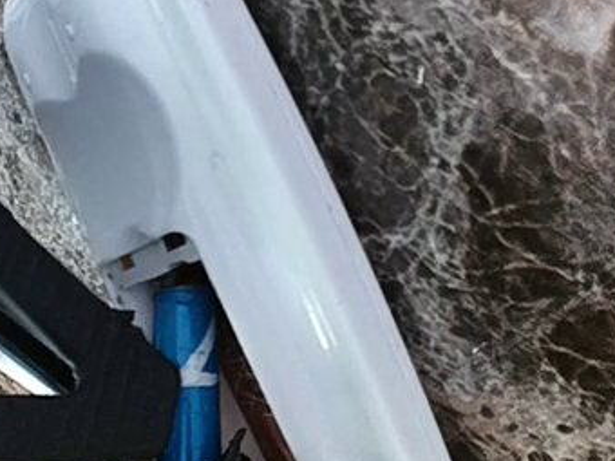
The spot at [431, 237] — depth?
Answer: around 3.5 in
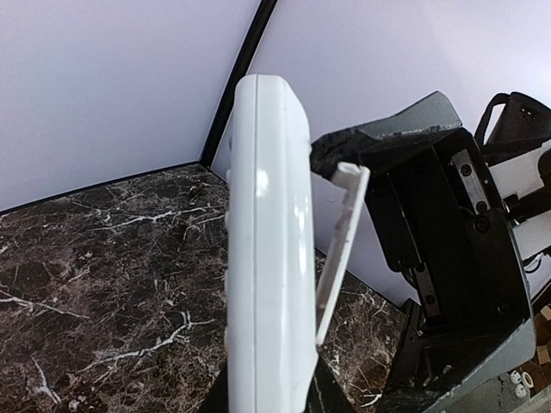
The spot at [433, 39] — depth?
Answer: around 20.3 in
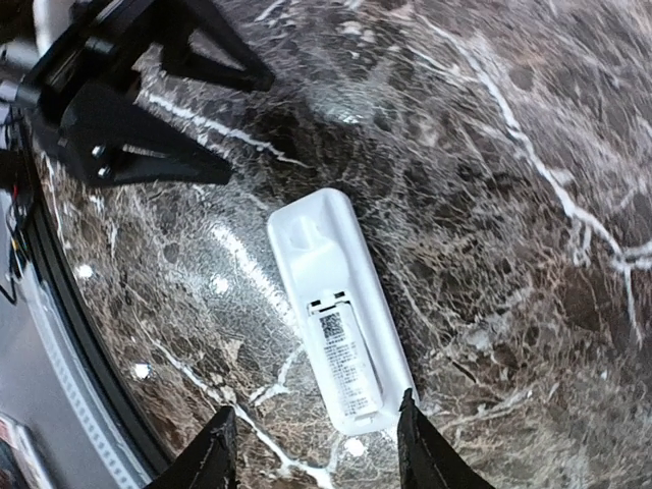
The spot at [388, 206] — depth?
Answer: around 7.2 in
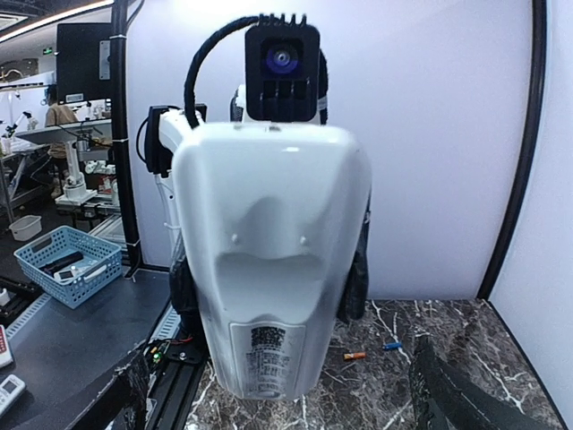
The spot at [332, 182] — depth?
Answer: around 2.7 in
